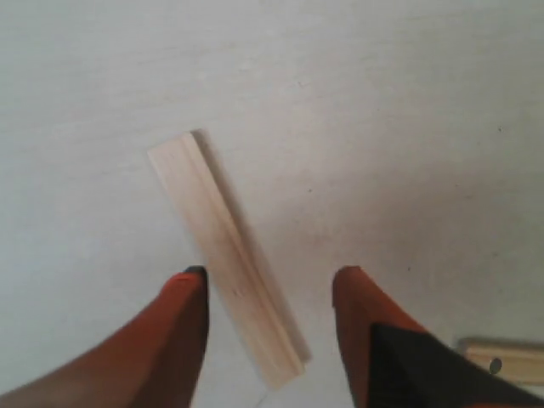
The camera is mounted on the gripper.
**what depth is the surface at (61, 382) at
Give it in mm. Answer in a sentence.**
In this image, the depth of the surface at (61, 382) is roughly 64 millimeters.

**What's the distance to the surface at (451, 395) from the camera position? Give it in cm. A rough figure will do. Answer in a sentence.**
The distance between the lens and the surface at (451, 395) is 6 centimeters.

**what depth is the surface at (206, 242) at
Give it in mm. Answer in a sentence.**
In camera coordinates, the surface at (206, 242) has a depth of 164 millimeters.

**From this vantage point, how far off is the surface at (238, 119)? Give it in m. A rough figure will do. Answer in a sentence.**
The range from the camera to the surface at (238, 119) is 0.17 meters.

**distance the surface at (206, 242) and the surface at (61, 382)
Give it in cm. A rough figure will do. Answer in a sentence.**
Measured in 3D, the distance from the surface at (206, 242) to the surface at (61, 382) is 10 centimeters.

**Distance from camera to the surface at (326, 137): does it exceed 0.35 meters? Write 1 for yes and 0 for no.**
0

